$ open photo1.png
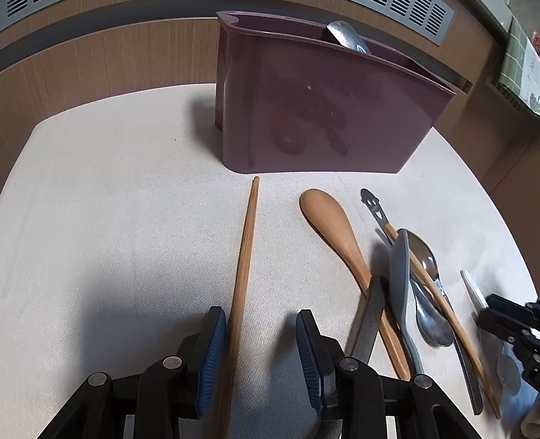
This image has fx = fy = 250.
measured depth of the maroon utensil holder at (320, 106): 5.8 inches
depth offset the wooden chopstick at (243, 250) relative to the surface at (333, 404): 3.3 inches
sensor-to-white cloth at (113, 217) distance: 5.6 inches
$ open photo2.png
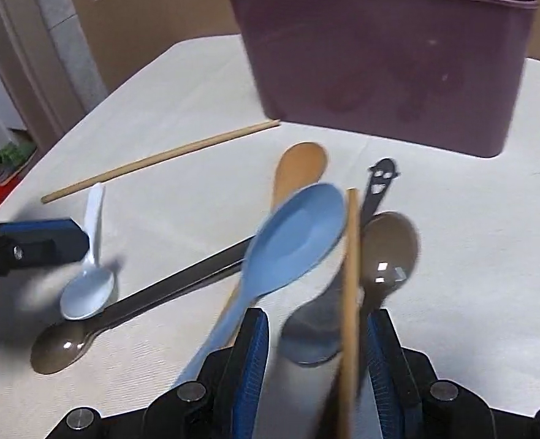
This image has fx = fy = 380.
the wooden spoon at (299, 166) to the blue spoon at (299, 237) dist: 2.4 inches
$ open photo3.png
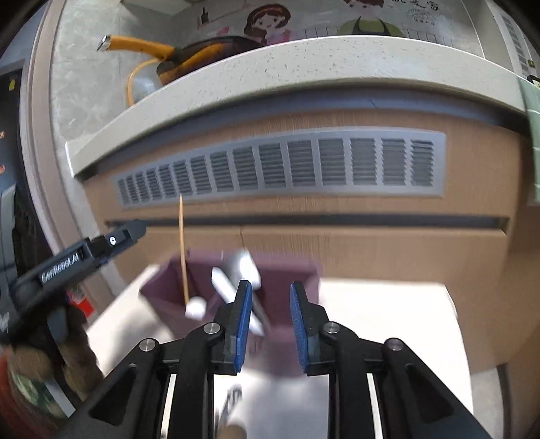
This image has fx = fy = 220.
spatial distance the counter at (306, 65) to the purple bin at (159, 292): 12.0 inches
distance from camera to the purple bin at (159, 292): 8.8 inches
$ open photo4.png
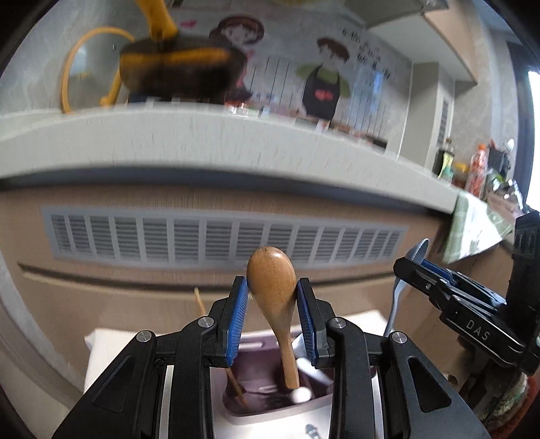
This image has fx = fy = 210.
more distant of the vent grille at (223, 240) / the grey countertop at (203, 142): the vent grille
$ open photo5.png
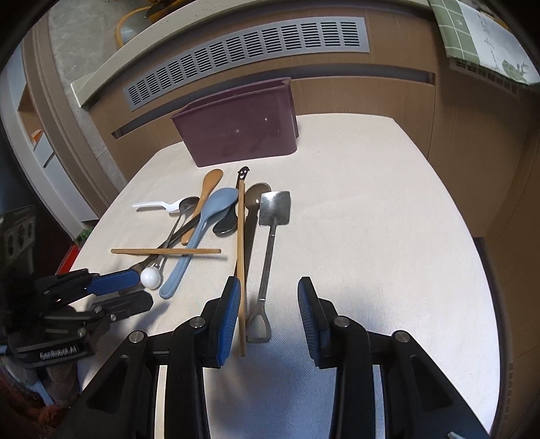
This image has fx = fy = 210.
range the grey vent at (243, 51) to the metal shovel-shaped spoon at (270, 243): 15.1 inches
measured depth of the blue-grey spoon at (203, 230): 8.8 inches
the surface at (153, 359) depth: 2.4 inches
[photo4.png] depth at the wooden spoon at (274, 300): 4.5 inches
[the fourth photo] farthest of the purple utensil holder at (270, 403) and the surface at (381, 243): the surface at (381, 243)
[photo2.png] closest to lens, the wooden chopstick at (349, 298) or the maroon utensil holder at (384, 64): the wooden chopstick
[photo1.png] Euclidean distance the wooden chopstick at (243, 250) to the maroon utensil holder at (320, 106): 4.0 inches
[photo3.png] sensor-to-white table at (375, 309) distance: 9.6 inches
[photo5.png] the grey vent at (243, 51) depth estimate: 11.7 inches
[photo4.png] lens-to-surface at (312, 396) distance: 6.4 inches
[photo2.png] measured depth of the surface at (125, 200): 9.9 inches
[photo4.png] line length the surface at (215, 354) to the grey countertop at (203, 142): 6.4 inches
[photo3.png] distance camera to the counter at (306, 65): 7.1 inches
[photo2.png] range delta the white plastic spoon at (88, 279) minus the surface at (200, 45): -8.9 inches
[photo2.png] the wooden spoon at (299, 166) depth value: 9.0 inches
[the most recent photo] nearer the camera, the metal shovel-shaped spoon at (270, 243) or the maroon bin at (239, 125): the metal shovel-shaped spoon
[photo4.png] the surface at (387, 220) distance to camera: 12.1 inches
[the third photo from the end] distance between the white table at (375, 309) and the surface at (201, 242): 11.9 inches
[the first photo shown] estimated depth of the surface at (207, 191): 6.6 inches
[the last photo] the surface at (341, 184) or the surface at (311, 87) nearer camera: the surface at (341, 184)
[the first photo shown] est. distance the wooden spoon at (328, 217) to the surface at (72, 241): 6.6 inches
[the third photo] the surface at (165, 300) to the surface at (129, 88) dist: 28.6 inches
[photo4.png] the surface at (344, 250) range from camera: 12.0 inches
